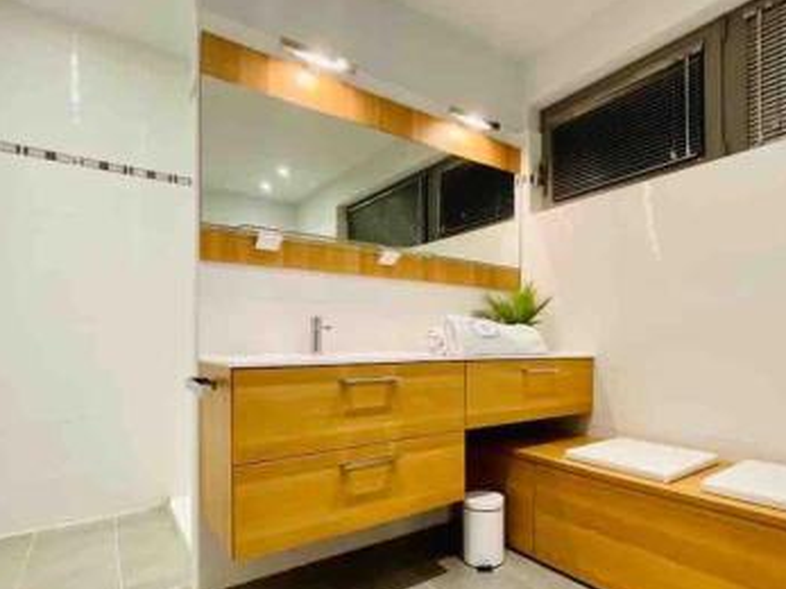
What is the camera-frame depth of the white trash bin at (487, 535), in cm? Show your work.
Edge pixels: (484, 490), (484, 570)
Physical size parallel to the image plane ≈ 31.1 cm
Size in pixels = 570 - 490 = 80 px
Focal length ≈ 490 px
Depth = focal length · physical size / size in pixels = 490 · 31.1 / 80 = 190.5 cm
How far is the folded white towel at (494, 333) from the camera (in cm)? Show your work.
Edge pixels: (444, 335), (543, 335)
Physical size parallel to the image plane ≈ 37.5 cm
Size in pixels = 543 - 444 = 99 px
Depth = focal length · physical size / size in pixels = 490 · 37.5 / 99 = 185.6 cm
